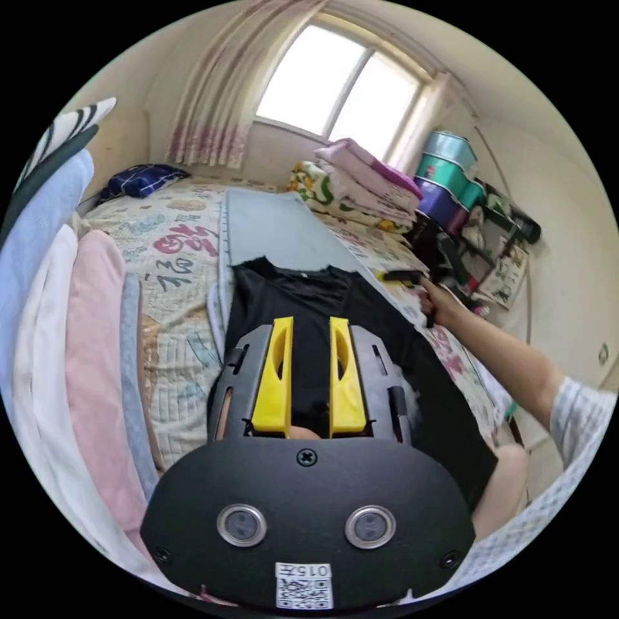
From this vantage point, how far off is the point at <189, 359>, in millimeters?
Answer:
Around 271 mm.
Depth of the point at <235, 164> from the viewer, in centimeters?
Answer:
119.7 cm from the camera.
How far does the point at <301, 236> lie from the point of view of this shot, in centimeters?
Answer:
Somewhere near 73.1 cm.
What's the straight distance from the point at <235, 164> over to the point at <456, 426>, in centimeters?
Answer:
Around 211.5 cm.
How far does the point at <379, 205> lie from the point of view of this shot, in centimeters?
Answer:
122.1 cm.
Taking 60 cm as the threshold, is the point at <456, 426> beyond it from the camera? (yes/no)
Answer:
No.
